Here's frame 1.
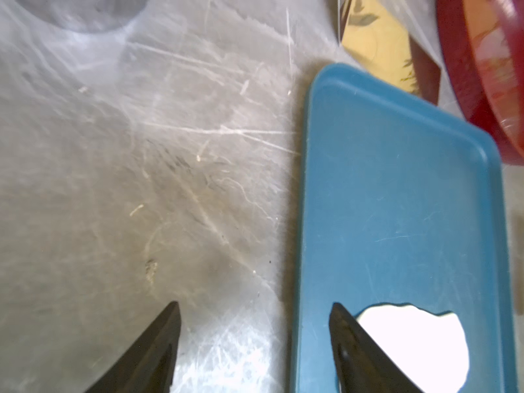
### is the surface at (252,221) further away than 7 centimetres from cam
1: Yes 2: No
1: Yes

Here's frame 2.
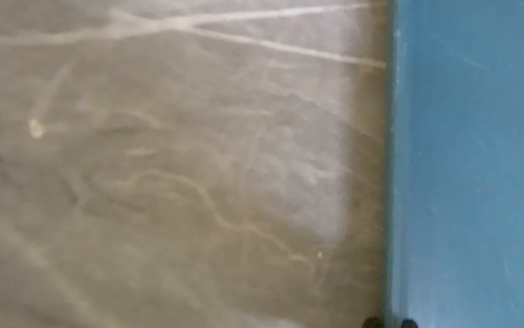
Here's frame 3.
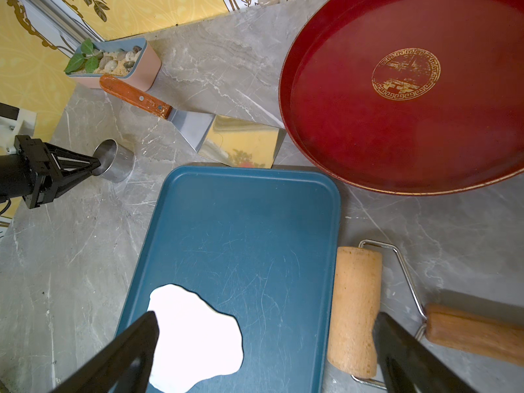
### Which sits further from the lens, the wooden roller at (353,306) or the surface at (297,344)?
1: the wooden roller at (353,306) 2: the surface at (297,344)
2: the surface at (297,344)

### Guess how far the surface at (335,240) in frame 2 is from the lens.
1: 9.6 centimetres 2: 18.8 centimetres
1: 9.6 centimetres

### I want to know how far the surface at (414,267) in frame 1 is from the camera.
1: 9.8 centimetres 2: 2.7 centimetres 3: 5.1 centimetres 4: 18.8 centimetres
4: 18.8 centimetres

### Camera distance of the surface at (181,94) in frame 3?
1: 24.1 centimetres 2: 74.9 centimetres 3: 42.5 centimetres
3: 42.5 centimetres

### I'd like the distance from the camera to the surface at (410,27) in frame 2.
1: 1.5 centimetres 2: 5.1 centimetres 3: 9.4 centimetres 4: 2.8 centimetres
3: 9.4 centimetres

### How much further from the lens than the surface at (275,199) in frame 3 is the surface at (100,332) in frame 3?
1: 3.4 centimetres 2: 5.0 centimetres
2: 5.0 centimetres

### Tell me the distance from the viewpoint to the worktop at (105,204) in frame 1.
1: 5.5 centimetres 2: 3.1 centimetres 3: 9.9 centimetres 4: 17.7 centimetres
3: 9.9 centimetres

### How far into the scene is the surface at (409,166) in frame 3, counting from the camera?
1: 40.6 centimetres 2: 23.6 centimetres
2: 23.6 centimetres

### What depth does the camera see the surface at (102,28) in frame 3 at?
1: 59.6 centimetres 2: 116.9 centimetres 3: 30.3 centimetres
1: 59.6 centimetres

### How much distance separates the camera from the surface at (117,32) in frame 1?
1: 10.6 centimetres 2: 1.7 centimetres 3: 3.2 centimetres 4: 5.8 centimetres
1: 10.6 centimetres

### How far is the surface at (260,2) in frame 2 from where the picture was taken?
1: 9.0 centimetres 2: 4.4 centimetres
1: 9.0 centimetres

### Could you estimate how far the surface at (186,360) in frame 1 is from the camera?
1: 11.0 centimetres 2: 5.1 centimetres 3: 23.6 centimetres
1: 11.0 centimetres

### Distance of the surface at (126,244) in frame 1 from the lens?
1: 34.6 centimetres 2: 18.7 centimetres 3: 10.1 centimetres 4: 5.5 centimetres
3: 10.1 centimetres

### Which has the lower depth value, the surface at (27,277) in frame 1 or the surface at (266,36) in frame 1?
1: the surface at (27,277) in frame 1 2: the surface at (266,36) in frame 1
1: the surface at (27,277) in frame 1

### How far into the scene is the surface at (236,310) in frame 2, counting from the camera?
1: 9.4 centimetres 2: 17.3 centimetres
1: 9.4 centimetres

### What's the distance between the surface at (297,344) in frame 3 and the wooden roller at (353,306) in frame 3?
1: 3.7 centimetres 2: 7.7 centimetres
2: 7.7 centimetres

